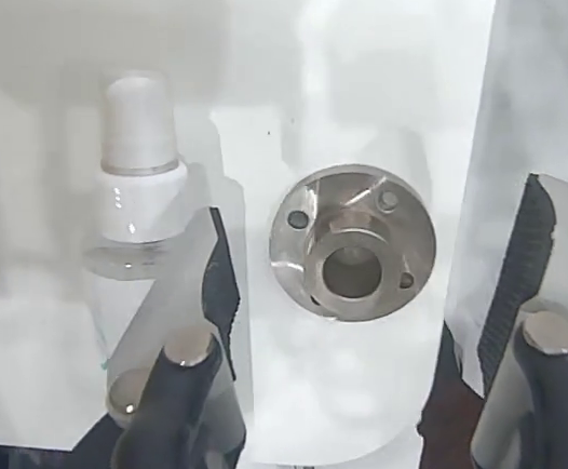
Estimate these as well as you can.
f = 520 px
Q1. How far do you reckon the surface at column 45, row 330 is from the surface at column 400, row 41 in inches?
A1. About 6.5 inches

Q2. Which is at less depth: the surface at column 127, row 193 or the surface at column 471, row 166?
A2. The surface at column 127, row 193

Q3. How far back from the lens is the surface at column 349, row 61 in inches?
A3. About 6.1 inches

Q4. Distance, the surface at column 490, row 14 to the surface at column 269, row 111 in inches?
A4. About 2.9 inches

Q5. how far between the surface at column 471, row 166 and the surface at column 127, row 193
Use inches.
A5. About 26.4 inches

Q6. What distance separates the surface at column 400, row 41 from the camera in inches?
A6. About 5.9 inches

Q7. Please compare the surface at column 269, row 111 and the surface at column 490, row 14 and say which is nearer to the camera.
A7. The surface at column 490, row 14

